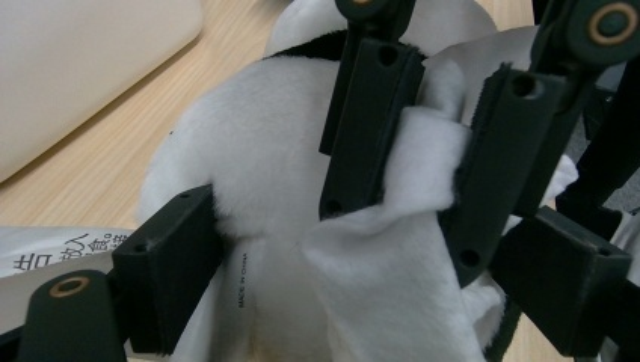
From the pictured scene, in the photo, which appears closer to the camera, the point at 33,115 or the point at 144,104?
the point at 33,115

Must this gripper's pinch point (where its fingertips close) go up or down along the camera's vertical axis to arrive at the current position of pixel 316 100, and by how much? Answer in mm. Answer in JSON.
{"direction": "up", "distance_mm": 28}

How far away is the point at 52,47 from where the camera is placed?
0.200 metres

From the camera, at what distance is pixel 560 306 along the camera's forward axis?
0.064 meters

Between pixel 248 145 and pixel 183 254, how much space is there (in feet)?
0.103

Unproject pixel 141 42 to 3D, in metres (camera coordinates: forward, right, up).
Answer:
(0.253, -0.139, 0.108)

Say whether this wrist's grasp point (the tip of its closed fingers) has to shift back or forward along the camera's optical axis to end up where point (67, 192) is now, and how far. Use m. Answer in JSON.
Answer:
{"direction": "forward", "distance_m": 0.102}

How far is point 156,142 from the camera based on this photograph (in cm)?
24.1

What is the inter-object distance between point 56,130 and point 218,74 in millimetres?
126

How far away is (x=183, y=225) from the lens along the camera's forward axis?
0.073 m

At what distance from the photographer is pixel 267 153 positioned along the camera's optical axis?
8.4 cm

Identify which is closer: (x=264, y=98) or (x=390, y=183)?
(x=390, y=183)

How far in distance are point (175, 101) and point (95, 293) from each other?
0.238 m

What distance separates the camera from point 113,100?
0.870 ft

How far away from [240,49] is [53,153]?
0.570ft

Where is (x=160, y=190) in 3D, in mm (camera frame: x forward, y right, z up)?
(97, -47, -3)

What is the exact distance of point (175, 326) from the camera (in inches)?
2.71

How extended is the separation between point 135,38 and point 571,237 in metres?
0.290

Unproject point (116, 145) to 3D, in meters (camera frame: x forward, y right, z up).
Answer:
(0.239, -0.149, 0.026)

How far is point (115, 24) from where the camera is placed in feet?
0.752

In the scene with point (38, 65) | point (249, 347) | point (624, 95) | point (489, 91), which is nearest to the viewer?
point (489, 91)

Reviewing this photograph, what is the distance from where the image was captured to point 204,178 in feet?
0.300

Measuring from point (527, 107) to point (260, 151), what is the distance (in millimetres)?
61

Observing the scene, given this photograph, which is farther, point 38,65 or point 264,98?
point 38,65

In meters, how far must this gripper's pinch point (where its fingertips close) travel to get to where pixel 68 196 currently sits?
0.202

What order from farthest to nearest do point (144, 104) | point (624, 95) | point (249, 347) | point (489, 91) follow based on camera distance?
point (624, 95)
point (144, 104)
point (249, 347)
point (489, 91)

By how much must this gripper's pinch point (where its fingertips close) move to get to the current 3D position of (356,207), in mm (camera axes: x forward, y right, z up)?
(-61, -4, 3)
